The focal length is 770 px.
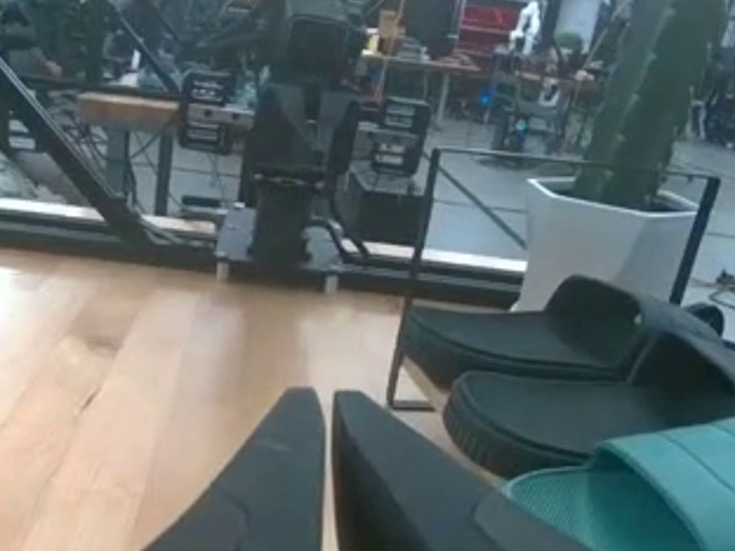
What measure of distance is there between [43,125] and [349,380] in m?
0.393

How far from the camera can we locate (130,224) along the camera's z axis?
74.9cm

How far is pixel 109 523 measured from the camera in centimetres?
36.6

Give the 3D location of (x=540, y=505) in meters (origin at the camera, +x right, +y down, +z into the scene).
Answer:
(0.070, 0.095, 0.323)

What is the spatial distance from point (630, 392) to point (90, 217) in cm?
57.0

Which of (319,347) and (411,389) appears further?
(319,347)

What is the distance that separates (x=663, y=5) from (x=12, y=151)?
61.0 centimetres

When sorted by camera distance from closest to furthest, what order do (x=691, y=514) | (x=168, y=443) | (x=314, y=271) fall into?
1. (x=691, y=514)
2. (x=168, y=443)
3. (x=314, y=271)

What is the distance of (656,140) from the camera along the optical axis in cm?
65.1

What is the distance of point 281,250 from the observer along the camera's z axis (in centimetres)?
76.4

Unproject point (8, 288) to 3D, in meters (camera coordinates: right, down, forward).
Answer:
(-0.315, 0.011, 0.633)

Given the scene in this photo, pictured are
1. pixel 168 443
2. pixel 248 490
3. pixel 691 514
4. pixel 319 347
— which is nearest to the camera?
pixel 248 490

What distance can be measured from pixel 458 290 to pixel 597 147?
20.1 cm

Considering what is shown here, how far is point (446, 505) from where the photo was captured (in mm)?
75

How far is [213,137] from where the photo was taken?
0.575 metres

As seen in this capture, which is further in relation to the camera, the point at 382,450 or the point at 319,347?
the point at 319,347

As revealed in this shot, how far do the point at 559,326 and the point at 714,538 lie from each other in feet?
0.882

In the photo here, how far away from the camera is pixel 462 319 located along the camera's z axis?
20.27 inches

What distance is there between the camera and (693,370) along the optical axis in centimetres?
44.6

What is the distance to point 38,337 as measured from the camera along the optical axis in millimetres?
553

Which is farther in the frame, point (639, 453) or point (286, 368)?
point (286, 368)

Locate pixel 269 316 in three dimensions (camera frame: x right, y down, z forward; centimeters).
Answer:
(-8.9, 3.7, 67.2)

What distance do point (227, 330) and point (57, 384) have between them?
0.547 feet
